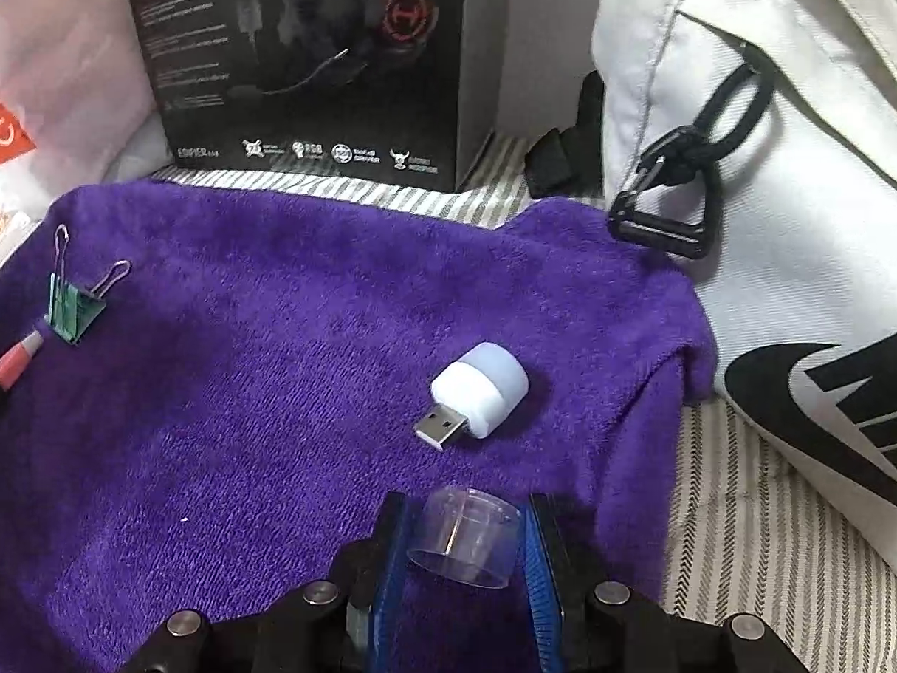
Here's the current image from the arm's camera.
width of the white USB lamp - 2.3 cm
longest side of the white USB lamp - 3.5 cm
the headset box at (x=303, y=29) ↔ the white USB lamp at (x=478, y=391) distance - 19.3 cm
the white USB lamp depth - 12.8 cm
